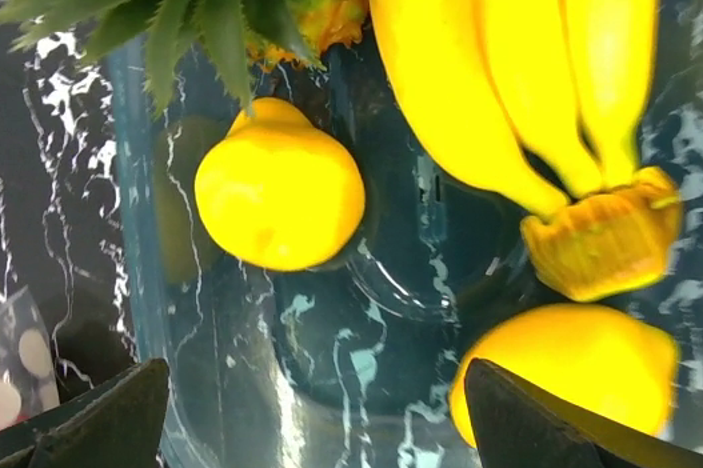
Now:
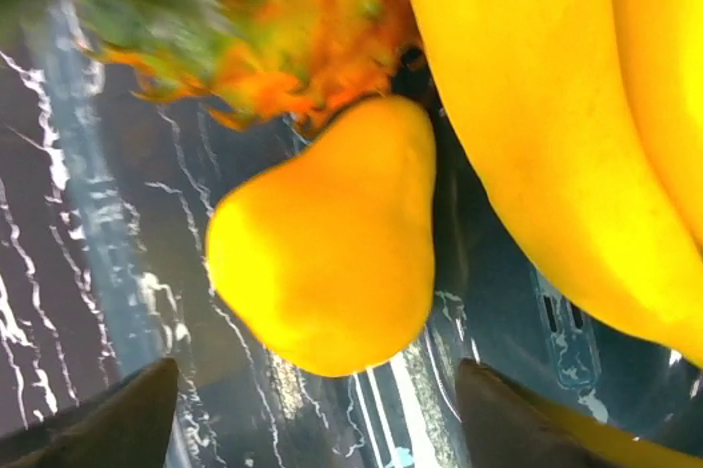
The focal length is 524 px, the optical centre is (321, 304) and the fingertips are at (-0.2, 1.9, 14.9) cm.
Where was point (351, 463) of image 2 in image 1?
[259, 308]
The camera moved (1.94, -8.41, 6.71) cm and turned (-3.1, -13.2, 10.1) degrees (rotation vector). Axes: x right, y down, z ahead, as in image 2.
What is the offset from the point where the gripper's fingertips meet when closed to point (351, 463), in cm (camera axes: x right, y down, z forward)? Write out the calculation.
Match in image 1: (259, 308)
Lens distortion: small
With the camera's turn undone = (259, 308) rotated by (3.1, 13.2, -10.1) degrees = (379, 280)
Disparity in y = 280 - 463 = -183 px
Pixels from centre = 280 - 304 = -24 px
Depth = (focal length · move down - pixels from centre · move ahead) / disparity = (524 · (-8.41) - (-24) · 6.71) / (-183) = (-4406.84 - (-161.04)) / (-183) = -4245.8 / (-183) = 23.2 cm
Right of the camera = (x - centre x) · depth / focal length = (351 - 321) · 23.2 / 524 = 1.3 cm
Down from the camera = (y - centre y) · depth / focal length = (463 - 304) · 23.2 / 524 = 7.0 cm
From the fingertips = (right, down, depth) - fingertips = (1.3, 7.0, 23.2) - (-0.2, 1.9, 14.9) = (1.5, 5.1, 8.3) cm
Between the fingers? no
